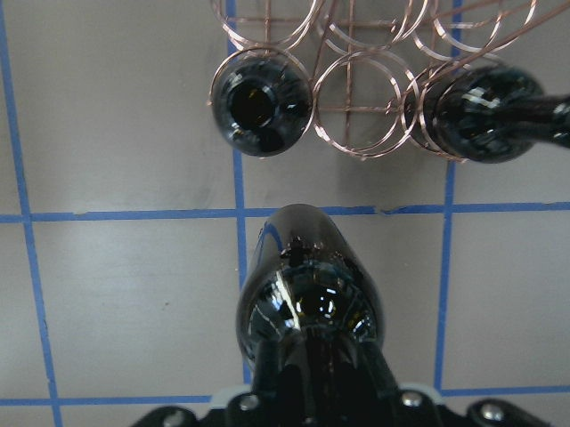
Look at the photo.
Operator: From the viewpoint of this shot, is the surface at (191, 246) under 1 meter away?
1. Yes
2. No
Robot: 1
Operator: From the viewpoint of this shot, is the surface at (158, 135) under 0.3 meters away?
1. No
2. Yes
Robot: 1
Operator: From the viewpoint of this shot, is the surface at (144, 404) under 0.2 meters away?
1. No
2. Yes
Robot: 1
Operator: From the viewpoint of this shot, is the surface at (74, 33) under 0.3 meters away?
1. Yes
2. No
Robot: 2
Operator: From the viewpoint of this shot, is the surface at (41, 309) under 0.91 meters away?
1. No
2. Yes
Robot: 2
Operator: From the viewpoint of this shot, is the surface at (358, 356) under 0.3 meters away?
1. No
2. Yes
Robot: 2
